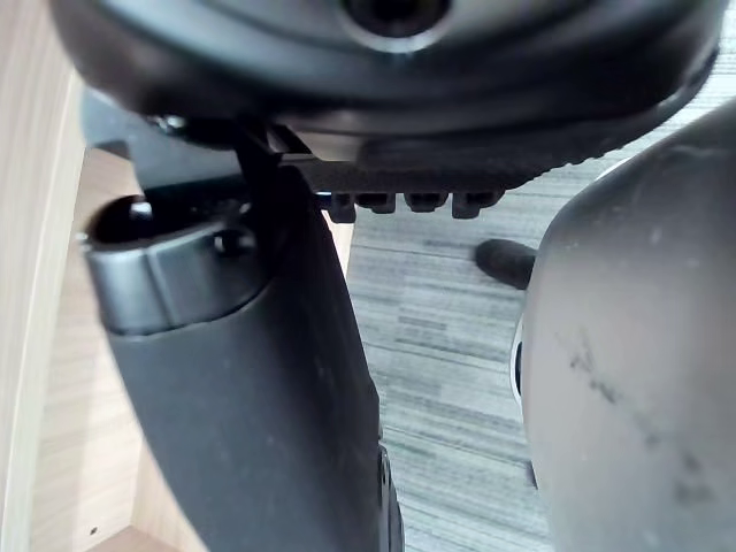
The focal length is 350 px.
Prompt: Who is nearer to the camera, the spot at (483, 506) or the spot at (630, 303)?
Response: the spot at (630, 303)

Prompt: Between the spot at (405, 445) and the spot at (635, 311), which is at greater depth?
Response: the spot at (405, 445)

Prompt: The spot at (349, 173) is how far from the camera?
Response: roughly 0.076 metres

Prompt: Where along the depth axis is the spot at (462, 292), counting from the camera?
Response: roughly 0.555 metres

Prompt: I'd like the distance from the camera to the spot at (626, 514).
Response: roughly 0.081 metres

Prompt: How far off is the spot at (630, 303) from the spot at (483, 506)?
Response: roughly 0.587 metres

